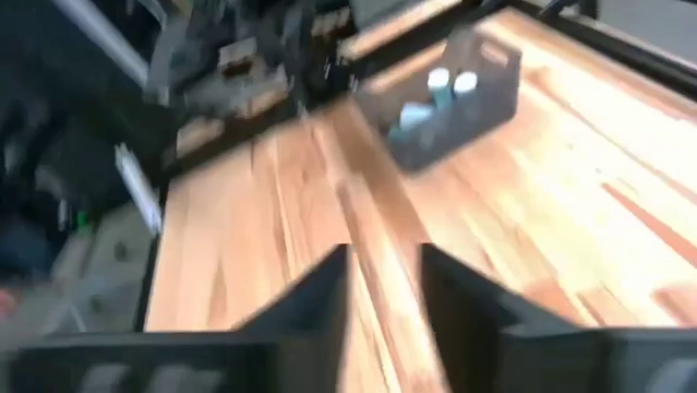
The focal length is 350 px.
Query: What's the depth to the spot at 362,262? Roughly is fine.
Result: Approximately 0.41 m.
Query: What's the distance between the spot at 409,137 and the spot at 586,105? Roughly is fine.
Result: Approximately 0.22 m.
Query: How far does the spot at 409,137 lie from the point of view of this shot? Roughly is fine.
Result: Approximately 0.41 m.
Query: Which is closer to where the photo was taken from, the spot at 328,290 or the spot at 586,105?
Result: The spot at 328,290.
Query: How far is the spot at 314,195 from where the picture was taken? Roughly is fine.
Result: Approximately 0.51 m.
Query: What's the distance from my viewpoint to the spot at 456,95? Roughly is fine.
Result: Approximately 0.45 m.
